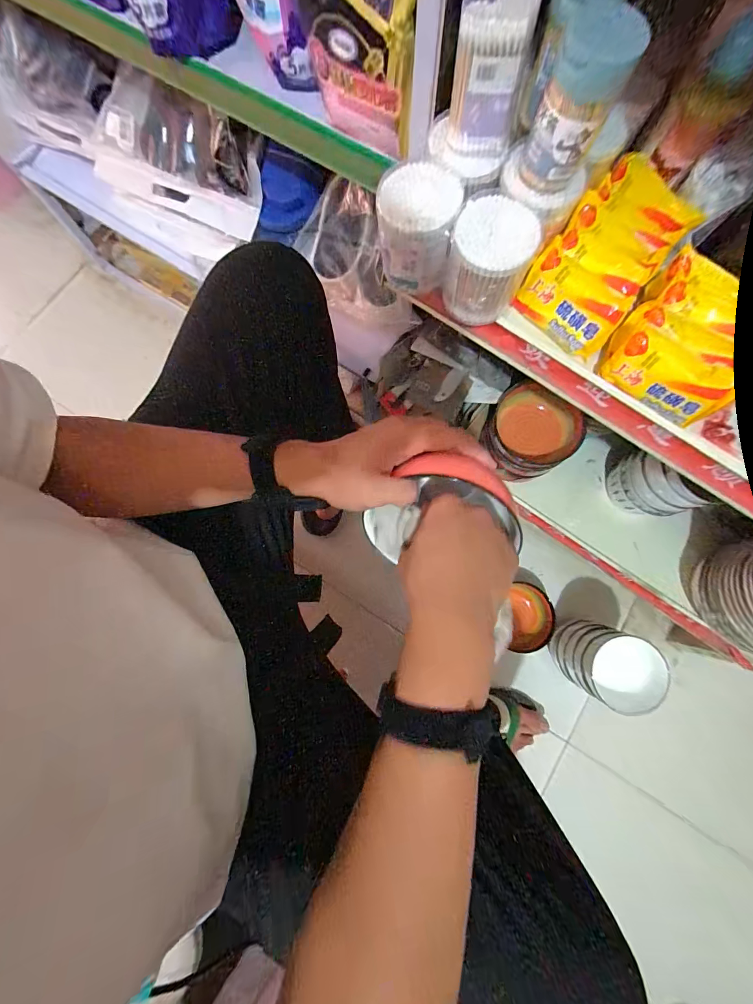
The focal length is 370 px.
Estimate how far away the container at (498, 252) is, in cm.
33.6
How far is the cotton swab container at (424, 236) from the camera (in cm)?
33.7
